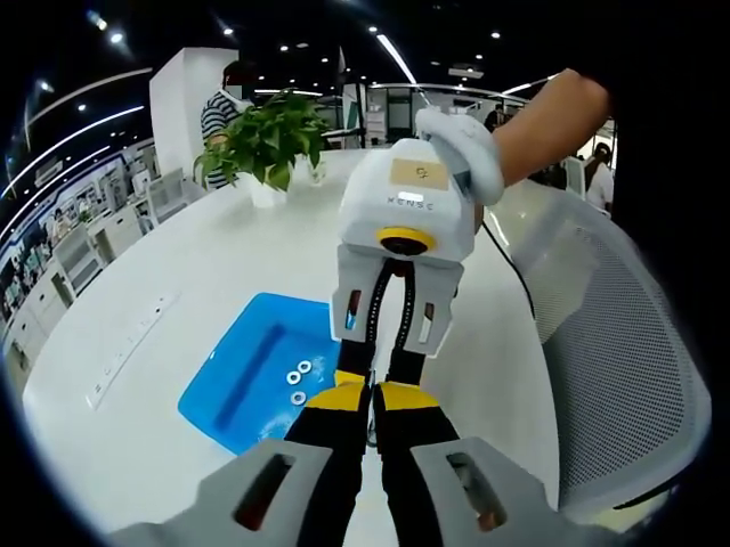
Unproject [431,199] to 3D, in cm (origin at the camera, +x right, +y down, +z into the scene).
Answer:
(2.5, -3.1, 9.3)

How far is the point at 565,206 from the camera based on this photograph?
29.1cm

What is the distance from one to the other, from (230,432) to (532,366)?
12.79 inches

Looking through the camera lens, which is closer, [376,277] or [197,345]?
[376,277]

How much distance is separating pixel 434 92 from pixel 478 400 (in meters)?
6.537

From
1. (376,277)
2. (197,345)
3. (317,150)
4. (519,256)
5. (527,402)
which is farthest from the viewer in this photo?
(317,150)

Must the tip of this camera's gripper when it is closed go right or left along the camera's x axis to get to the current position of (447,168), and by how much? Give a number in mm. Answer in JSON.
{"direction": "right", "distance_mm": 32}

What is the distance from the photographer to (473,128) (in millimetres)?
92

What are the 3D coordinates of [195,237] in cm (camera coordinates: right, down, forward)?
(-48.5, -10.3, 53.7)

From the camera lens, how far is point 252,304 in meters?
0.245

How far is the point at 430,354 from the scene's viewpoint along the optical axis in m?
0.149

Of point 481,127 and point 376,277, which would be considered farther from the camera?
point 376,277

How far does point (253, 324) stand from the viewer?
0.246 meters

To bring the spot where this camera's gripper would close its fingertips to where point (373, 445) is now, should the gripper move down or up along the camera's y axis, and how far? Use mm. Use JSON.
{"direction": "down", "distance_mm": 86}

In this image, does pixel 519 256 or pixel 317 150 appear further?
pixel 317 150

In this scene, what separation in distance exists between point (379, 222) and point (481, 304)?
0.259m

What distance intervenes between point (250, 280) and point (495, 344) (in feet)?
1.226

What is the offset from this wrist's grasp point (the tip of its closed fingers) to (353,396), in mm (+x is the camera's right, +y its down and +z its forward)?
(-11, -6, -20)

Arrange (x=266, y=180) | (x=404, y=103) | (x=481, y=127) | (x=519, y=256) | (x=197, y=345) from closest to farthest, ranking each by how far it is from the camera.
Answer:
(x=481, y=127), (x=197, y=345), (x=519, y=256), (x=266, y=180), (x=404, y=103)

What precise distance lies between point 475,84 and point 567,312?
636.4 centimetres

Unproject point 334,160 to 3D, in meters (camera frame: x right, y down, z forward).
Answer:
(-0.203, -0.658, 1.266)

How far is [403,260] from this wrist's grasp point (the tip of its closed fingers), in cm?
8.4

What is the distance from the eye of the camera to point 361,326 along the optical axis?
6.20 inches

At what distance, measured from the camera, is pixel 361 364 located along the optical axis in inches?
6.05

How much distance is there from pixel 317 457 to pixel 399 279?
1.028 ft

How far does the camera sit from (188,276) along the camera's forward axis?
38.5cm

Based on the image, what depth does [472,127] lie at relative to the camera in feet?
0.302
